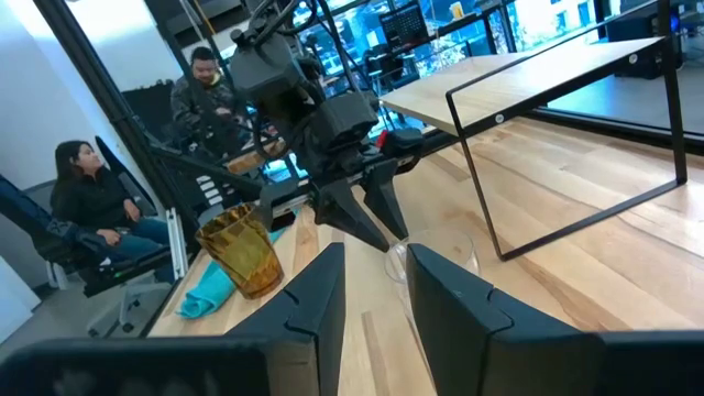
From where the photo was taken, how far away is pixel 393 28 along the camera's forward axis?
3682 millimetres

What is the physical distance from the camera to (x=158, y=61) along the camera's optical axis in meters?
3.383

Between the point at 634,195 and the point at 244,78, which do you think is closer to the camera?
the point at 244,78

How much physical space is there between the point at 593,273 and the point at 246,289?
0.401m

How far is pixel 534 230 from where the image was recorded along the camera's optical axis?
15.22 inches

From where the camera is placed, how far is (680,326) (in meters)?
0.237

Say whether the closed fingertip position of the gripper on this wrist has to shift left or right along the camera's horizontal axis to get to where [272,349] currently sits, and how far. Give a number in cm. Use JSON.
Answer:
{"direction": "left", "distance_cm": 1.8}

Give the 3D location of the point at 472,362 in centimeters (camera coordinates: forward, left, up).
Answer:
(6.7, -2.3, -3.1)

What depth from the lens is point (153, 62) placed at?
3.381 meters

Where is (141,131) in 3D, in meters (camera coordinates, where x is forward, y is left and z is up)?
(0.694, 0.407, 0.127)

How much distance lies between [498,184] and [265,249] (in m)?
0.339

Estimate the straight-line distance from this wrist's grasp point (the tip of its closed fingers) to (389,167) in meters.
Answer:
0.246

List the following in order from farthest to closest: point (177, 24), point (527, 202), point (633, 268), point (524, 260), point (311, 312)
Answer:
point (177, 24), point (527, 202), point (524, 260), point (633, 268), point (311, 312)

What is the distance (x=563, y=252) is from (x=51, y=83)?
3.962 metres

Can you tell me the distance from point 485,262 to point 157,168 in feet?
2.086

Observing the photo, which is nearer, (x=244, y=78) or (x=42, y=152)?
(x=244, y=78)

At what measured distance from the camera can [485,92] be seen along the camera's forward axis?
383mm

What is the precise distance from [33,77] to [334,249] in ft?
13.278

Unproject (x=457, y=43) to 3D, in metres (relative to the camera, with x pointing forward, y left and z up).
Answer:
(3.708, -1.107, 1.594)

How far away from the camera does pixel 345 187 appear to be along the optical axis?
331 mm

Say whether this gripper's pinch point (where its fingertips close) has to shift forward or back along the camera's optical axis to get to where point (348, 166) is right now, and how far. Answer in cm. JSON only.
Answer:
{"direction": "forward", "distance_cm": 23.1}

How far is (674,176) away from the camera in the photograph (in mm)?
373

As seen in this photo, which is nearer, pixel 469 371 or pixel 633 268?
pixel 469 371

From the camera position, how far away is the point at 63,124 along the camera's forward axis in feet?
10.112

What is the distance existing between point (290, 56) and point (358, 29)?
3854mm

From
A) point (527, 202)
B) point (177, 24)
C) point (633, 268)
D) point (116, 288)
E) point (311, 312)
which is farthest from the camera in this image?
point (177, 24)

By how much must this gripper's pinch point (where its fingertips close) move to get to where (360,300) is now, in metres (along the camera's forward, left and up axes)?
(0.290, 0.000, -0.097)
